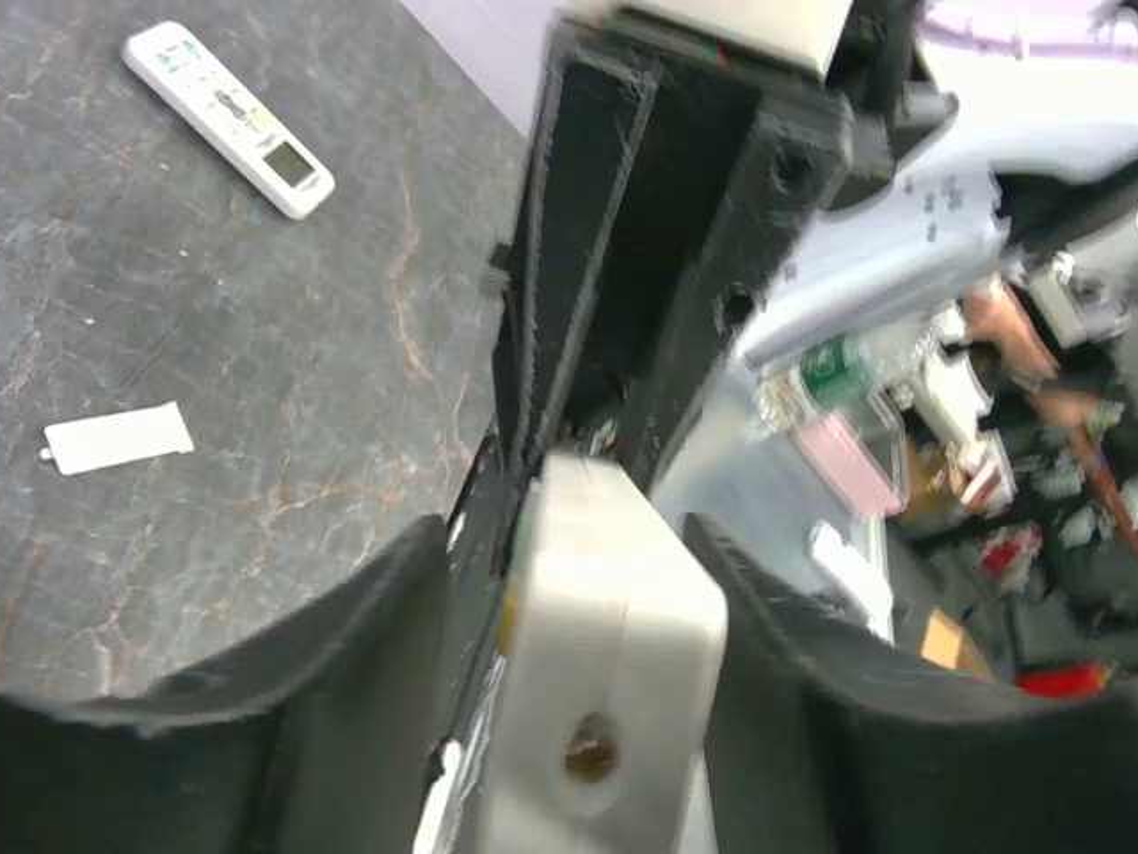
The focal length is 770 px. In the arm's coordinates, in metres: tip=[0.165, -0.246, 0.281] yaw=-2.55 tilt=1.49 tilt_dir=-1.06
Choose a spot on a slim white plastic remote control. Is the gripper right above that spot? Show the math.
Slim white plastic remote control: at (169, 61)
Going straight down, the gripper lands at: (117, 742)
Offset right in the image ≈ -0.087 m (measured in the arm's xy plane; from this camera angle, the point appears right of the landing spot)
Offset up in the image ≈ 0.362 m
Image right, in the arm's axes = (cos(yaw), sin(yaw)) = (cos(-2.55), sin(-2.55)) = (-0.830, -0.558)
Image up, in the arm's axes = (-sin(yaw), cos(yaw)) = (0.558, -0.830)
Move = offset right × image right + offset up × image up = -0.087 × (-0.830, -0.558) + 0.362 × (0.558, -0.830) = (0.274, -0.252) m
Goal = tip + move = (0.165, -0.246) + (0.274, -0.252) = (0.439, -0.498) m
Distance to move = √(0.274² + (-0.252)²) = 0.372 m
Lined up (within 0.02 m)? 0.372 ≥ 0.02, so no
